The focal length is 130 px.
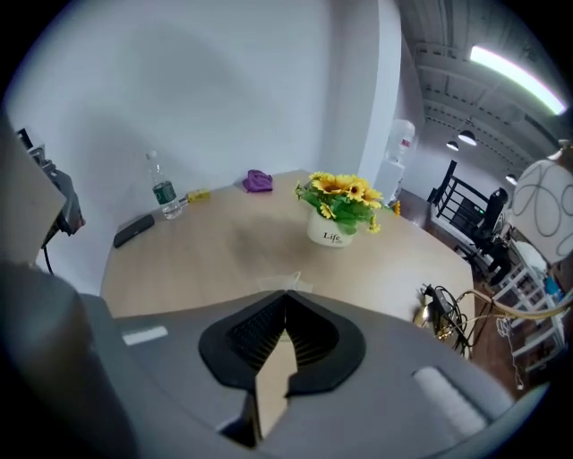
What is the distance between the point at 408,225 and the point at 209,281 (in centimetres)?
67.9

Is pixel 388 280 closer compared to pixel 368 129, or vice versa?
pixel 388 280

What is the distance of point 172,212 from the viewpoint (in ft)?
1.25

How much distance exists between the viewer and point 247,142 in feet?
1.81

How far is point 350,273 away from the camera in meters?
0.28

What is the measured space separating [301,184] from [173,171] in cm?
56.8

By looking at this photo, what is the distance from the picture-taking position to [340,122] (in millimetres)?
754

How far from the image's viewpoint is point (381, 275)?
0.885 ft

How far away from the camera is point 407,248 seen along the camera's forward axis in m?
0.34

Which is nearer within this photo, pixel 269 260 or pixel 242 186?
pixel 269 260

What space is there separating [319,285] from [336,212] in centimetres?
14.9

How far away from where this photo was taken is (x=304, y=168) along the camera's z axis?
870mm

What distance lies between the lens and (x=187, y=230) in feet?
1.16

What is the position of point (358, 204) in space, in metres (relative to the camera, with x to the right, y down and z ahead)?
(0.141, -0.043, 0.249)

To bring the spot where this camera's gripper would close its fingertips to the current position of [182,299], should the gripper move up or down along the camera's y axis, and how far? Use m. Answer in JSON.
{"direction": "down", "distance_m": 0.089}

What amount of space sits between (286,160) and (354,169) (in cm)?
49.2

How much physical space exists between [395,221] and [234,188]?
69.3 centimetres

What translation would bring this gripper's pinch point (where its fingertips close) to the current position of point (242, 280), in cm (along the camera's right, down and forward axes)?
(-8.5, 5.5, 14.8)

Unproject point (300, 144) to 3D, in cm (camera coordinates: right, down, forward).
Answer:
(7.7, -49.3, 74.1)

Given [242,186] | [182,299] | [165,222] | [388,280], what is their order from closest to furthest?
[182,299] → [388,280] → [165,222] → [242,186]

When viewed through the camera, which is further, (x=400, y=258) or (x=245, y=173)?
(x=245, y=173)

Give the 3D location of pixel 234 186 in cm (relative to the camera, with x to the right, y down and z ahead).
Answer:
(-25.2, -18.7, 59.9)

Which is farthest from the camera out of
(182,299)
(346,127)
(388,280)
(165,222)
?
(346,127)

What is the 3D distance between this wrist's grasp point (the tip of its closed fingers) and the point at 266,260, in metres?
0.20

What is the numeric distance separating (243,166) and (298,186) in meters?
0.42

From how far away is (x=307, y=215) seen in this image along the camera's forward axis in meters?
0.44

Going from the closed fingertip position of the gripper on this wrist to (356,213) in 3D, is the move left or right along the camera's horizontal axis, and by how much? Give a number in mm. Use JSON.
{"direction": "right", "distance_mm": 149}
